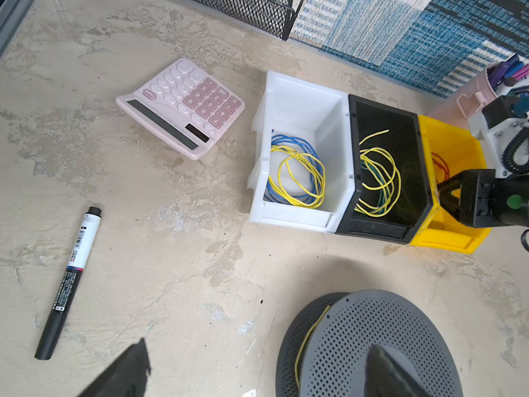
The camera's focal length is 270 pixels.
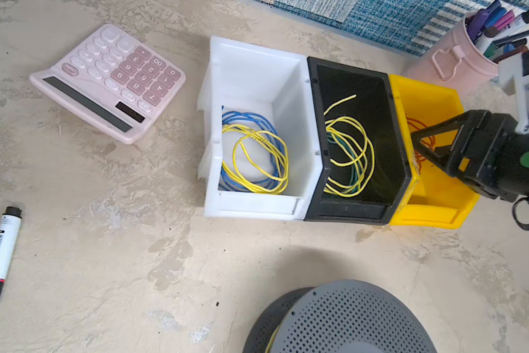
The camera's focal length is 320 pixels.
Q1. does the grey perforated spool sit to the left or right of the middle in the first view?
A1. Right

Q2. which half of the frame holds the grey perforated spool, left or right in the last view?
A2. Right

